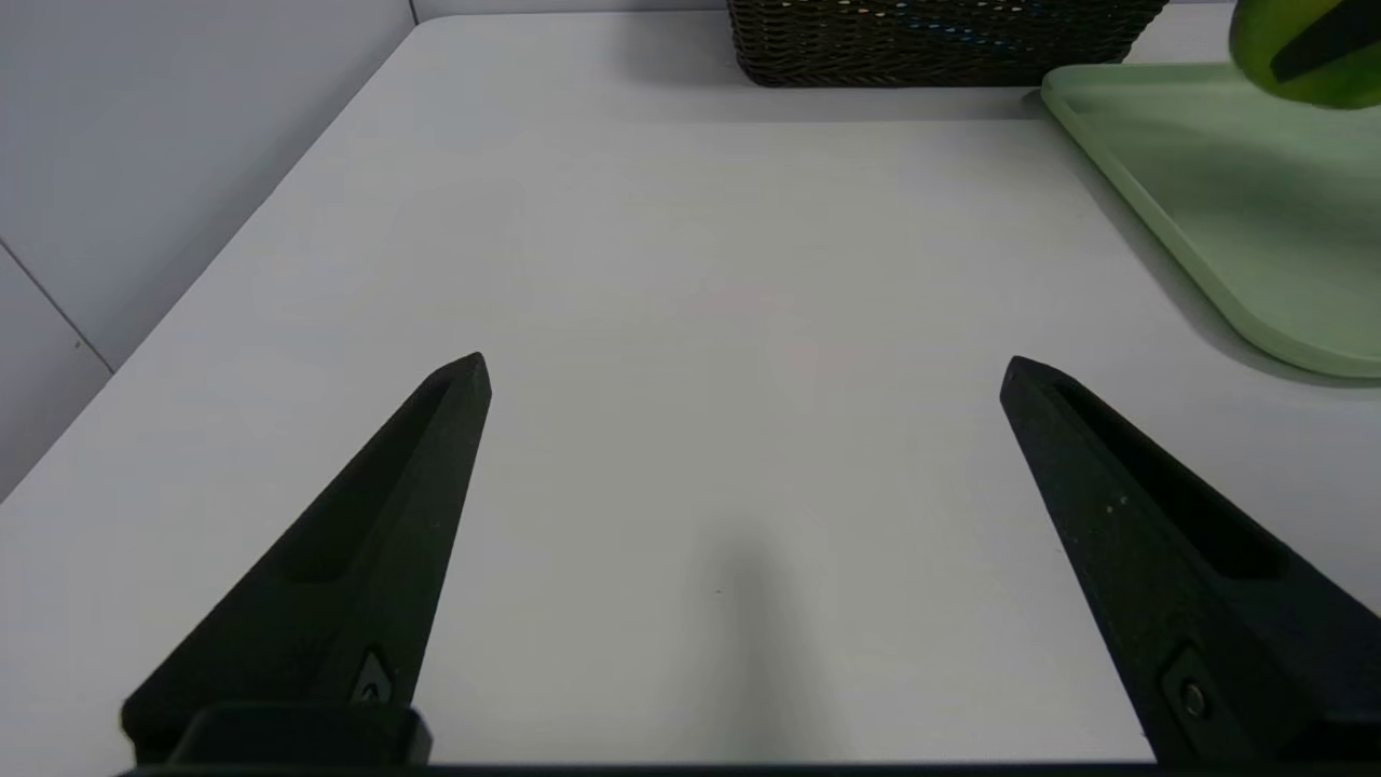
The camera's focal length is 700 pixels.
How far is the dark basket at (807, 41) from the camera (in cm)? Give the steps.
Physical size ≈ 23.6 cm
Opposite edges: (735, 43), (1132, 43)
Size in the image = 1132 - 735 = 397 px
Distance = focal length * physical size / size in the image = 700 * 23.6 / 397 = 41.6 cm
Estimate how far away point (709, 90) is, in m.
0.438
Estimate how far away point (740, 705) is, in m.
0.171
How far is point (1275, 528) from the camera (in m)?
0.202
